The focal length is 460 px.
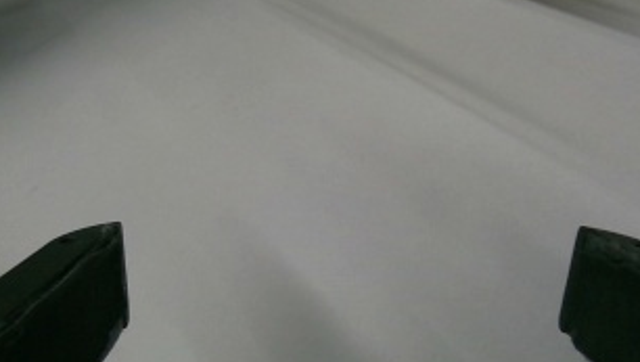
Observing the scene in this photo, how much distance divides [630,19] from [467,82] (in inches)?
2.92

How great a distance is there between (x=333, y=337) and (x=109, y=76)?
0.20 meters

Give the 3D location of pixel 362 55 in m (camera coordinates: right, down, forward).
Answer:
(0.020, -0.060, 0.221)

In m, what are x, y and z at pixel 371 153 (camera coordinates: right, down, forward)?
(0.020, -0.011, 0.186)

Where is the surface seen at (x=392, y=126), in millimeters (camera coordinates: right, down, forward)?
(30, -22, 192)

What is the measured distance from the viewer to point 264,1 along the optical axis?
0.26 m

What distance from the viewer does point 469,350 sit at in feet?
0.44

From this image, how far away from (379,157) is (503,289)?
0.222ft

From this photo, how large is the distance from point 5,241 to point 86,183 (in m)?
0.04

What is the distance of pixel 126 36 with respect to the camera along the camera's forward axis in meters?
0.28

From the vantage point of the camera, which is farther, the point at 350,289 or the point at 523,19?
the point at 523,19

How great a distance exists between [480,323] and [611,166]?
0.245ft

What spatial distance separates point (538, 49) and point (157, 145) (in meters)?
0.18

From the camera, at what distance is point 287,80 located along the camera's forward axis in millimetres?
221

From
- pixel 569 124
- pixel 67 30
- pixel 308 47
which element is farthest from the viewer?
pixel 67 30

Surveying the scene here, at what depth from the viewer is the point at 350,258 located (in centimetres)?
16.1

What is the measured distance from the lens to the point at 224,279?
0.543 feet

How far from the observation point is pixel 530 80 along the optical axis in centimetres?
19.2

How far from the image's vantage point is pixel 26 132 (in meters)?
0.24

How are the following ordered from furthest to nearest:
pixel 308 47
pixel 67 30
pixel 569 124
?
pixel 67 30 > pixel 308 47 > pixel 569 124

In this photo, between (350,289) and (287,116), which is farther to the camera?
(287,116)

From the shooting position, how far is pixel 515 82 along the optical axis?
19.3 centimetres

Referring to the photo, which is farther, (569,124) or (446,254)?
(569,124)
